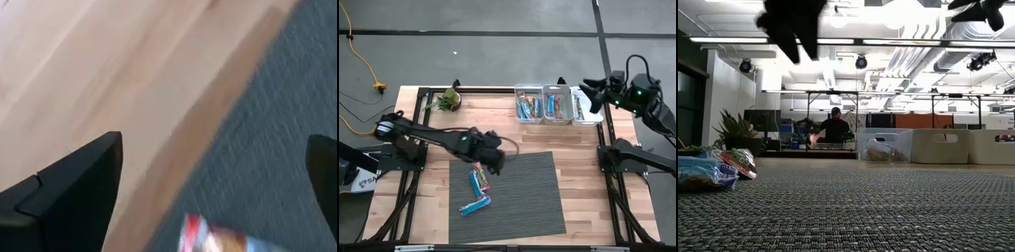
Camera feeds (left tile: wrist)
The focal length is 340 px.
Prompt: From where this photo was taken, how far away is the bar at column 220, row 249?
A. 0.134 metres B. 0.038 metres C. 0.071 metres D. 0.251 metres
Response: D

Prompt: Up or down, and how much, to bring the fingers in line with the bar at column 220, row 249 in the wrist camera picture?
A. 0.140 metres up B. 0.140 metres down
Response: B

